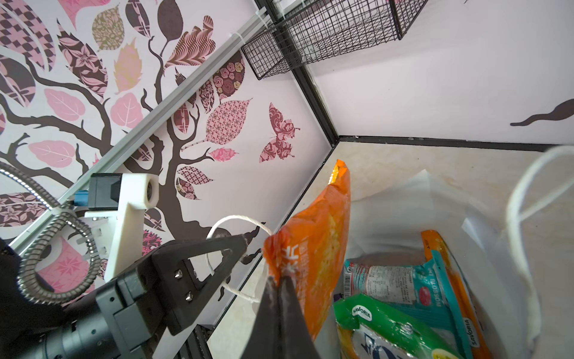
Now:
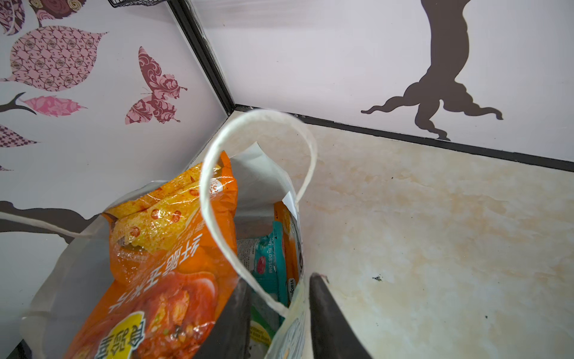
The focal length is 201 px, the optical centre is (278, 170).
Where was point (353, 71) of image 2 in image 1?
[493, 81]
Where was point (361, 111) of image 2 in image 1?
[512, 124]
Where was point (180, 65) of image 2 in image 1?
[296, 110]
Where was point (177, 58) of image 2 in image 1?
[294, 106]
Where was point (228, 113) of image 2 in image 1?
[332, 144]
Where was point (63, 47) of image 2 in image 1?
[230, 114]
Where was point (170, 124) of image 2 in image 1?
[288, 159]
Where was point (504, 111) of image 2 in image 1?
out of view
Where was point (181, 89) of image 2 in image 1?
[296, 129]
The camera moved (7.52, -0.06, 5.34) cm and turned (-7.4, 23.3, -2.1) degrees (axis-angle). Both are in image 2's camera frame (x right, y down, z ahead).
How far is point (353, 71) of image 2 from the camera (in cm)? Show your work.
Match in image 1: (493, 81)
Lens distortion: small, but non-square pixels can throw off triangulation
Depth ≈ 45.6 cm
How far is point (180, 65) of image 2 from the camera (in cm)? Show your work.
Match in image 1: (296, 110)
Lens distortion: small, but non-square pixels can throw off triangulation
Depth ≈ 57.2 cm
